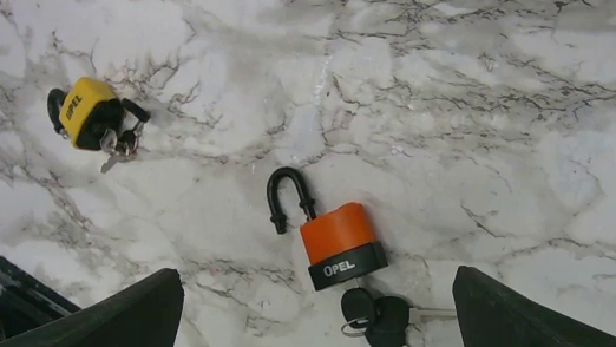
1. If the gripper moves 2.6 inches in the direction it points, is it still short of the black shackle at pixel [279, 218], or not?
Yes.
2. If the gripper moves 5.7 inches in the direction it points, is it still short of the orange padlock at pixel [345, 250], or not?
No.
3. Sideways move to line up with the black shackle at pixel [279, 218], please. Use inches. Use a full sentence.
The arm's lateral step to align the jaws with the black shackle at pixel [279, 218] is 1.2 inches left.
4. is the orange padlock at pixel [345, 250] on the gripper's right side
Yes.
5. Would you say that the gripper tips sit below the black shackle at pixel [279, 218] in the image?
Yes.
